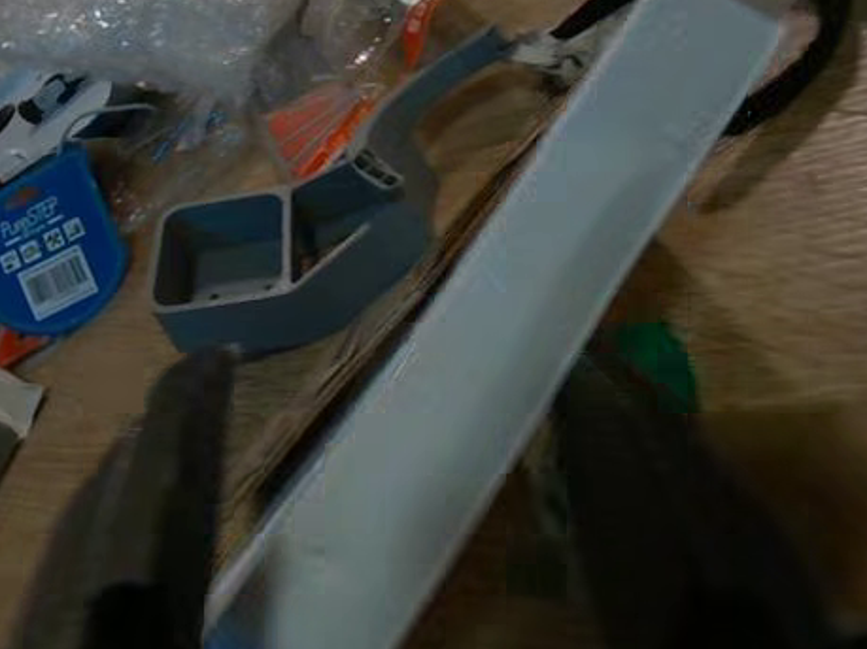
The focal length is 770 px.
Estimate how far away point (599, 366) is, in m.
0.089
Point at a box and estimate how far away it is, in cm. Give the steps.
Position in the image: (514, 300)
Edge pixels: (425, 312), (555, 396)
Size in pixels = √((555 − 425)² + (396 − 312)²) = 155 px
True size ≈ 1.9 cm
Depth = focal length × true size / size in pixels = 770 × 1.9 / 155 = 9.4 cm
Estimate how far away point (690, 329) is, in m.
0.176
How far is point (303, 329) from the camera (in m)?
0.252
